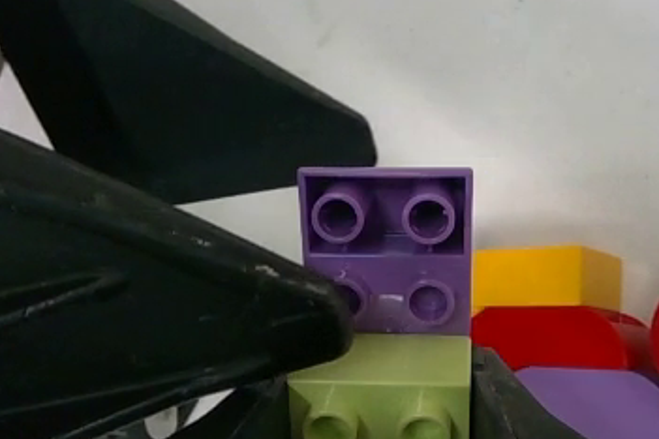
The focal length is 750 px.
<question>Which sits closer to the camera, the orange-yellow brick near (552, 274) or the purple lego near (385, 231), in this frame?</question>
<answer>purple lego</answer>
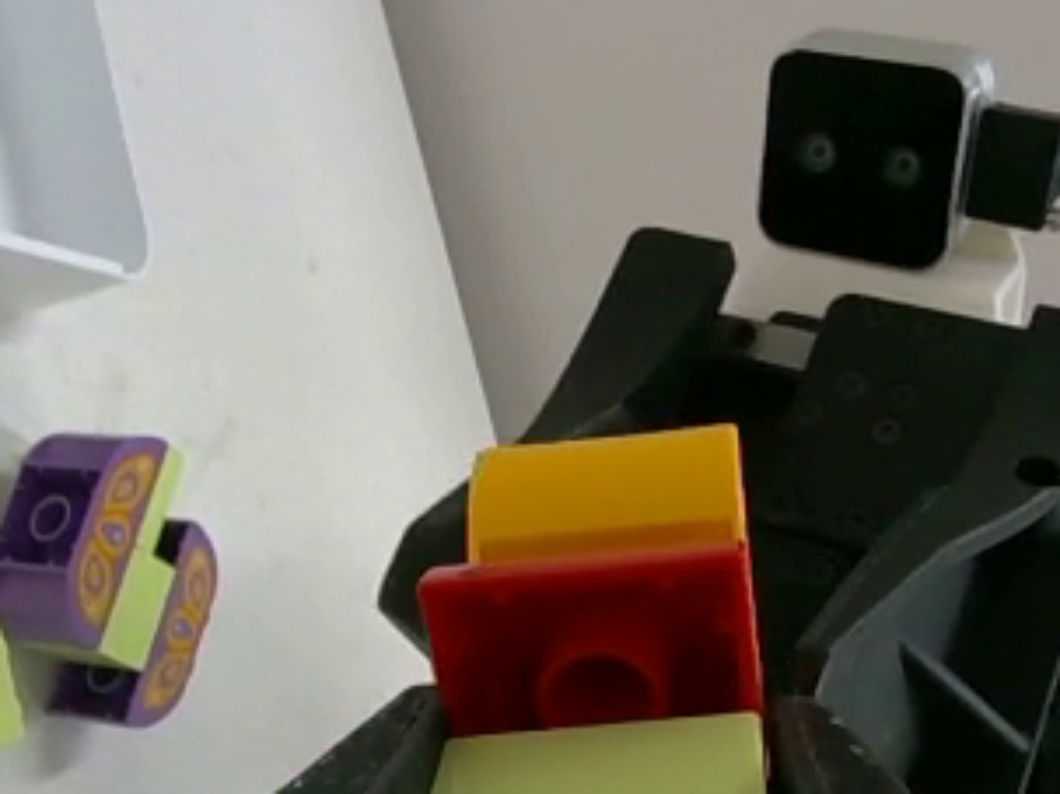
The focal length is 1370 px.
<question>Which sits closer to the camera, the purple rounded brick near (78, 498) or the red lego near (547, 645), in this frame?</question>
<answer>red lego</answer>
